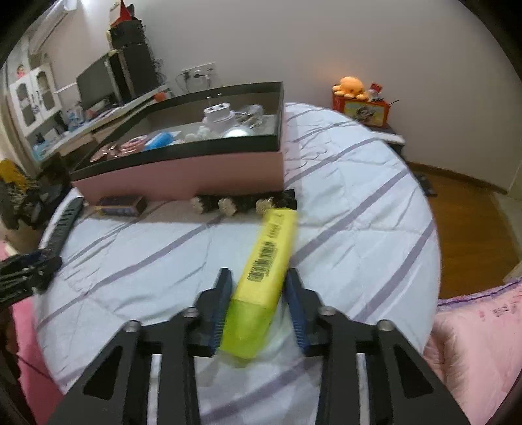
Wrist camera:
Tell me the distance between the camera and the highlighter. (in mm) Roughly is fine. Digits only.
103
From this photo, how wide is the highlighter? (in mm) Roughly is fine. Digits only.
23
